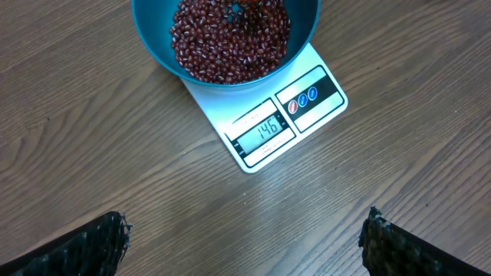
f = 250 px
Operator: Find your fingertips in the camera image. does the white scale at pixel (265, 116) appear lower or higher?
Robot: Higher
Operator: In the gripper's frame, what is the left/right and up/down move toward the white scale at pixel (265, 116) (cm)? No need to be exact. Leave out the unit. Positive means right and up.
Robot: 2, -3
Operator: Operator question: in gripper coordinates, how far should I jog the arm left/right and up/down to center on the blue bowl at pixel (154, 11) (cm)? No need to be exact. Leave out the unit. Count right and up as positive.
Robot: -9, 8
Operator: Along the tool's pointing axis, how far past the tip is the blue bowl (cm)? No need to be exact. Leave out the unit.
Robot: 21
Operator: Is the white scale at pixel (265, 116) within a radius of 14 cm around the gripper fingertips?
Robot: Nope
